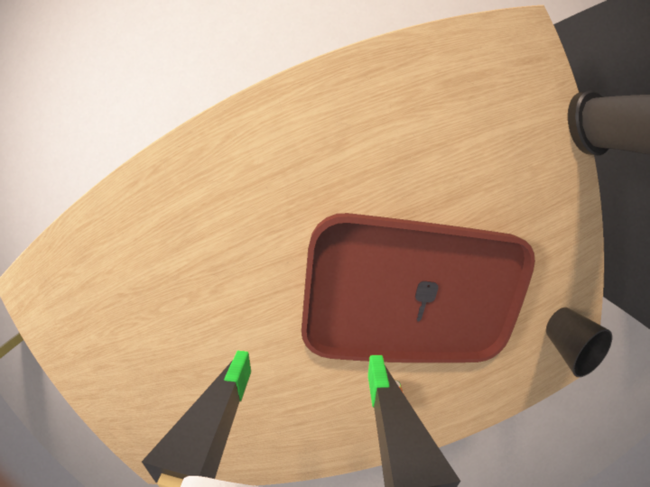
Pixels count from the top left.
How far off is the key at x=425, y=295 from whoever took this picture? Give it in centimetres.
35.5cm
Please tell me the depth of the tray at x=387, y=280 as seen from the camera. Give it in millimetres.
353mm
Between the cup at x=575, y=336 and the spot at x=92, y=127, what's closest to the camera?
The cup at x=575, y=336
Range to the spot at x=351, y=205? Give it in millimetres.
331mm
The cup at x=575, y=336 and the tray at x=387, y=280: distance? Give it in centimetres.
28.5cm
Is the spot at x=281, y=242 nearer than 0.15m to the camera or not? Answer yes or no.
No
